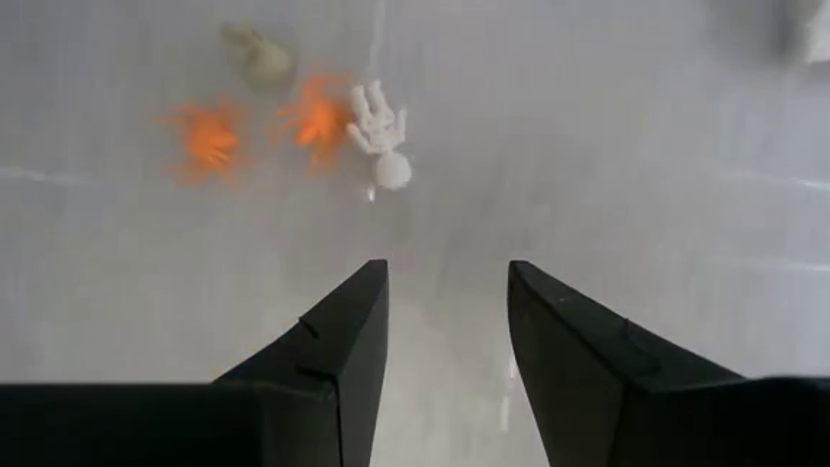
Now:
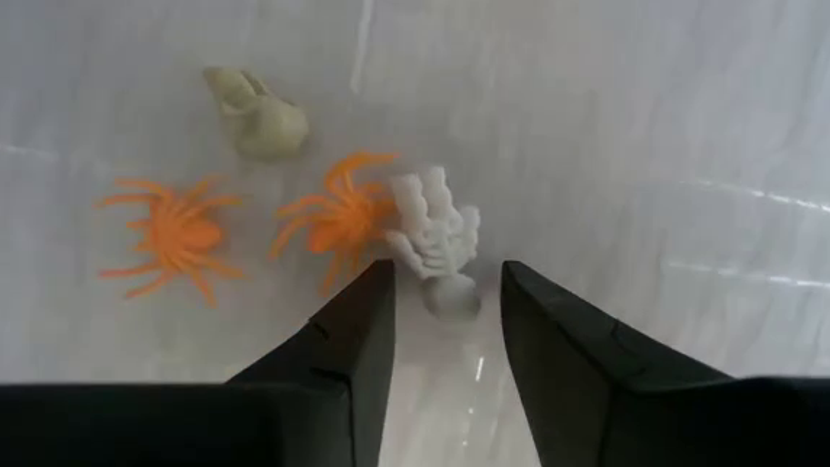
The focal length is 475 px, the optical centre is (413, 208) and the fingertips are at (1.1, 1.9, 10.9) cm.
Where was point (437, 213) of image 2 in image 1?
[376, 111]
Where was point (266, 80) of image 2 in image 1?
[261, 30]
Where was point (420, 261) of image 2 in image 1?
[366, 142]
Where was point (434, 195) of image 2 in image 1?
[374, 98]
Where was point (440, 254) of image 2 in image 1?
[379, 137]
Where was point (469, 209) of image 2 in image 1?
[401, 111]
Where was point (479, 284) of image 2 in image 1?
[416, 166]
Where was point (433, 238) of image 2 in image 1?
[373, 126]
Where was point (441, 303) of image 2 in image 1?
[385, 171]
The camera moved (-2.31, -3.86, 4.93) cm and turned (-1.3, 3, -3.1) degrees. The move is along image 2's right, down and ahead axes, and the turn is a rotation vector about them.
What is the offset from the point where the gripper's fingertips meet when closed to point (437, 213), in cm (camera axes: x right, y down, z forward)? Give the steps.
In image 1: (376, 111)
Lens distortion: small
Without the rotation = (376, 111) rotated by (1.3, -3, 3.1) degrees = (356, 97)
Parallax in y = 97 - 213 = -116 px
Pixels from centre = 97 - 208 = -111 px
Depth = (focal length * move down - pixels from centre * move ahead) / parallax = (475 * (-3.86) - (-111) * 4.93) / (-116) = (-1833.5 - (-547.23)) / (-116) = -1286.27 / (-116) = 11.1 cm
Right of the camera = (x - centre x) * depth / focal length = (437 - 413) * 11.1 / 475 = 0.6 cm
Down from the camera = (y - centre y) * depth / focal length = (213 - 208) * 11.1 / 475 = 0.1 cm
From the fingertips = (right, down, depth) - fingertips = (0.6, 0.1, 11.1) - (1.1, 1.9, 10.9) = (-0.5, -1.8, 0.2) cm
Would the fingertips close on that exact spot? maybe
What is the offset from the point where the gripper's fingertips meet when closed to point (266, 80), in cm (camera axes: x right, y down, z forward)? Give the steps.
In image 1: (261, 30)
Lens distortion: small
Without the rotation = (261, 30) rotated by (1.3, -3, 3.1) degrees = (242, 5)
Parallax in y = 5 - 80 = -75 px
Pixels from centre = 5 - 208 = -203 px
Depth = (focal length * move down - pixels from centre * move ahead) / parallax = (475 * (-3.86) - (-203) * 4.93) / (-75) = (-1833.5 - (-1000.79)) / (-75) = -832.71 / (-75) = 11.1 cm
Right of the camera = (x - centre x) * depth / focal length = (266 - 413) * 11.1 / 475 = -3.4 cm
Down from the camera = (y - centre y) * depth / focal length = (80 - 208) * 11.1 / 475 = -3.0 cm
From the fingertips = (right, down, depth) - fingertips = (-3.4, -3.0, 11.1) - (1.1, 1.9, 10.9) = (-4.5, -4.9, 0.2) cm
Would the fingertips close on that exact spot? no
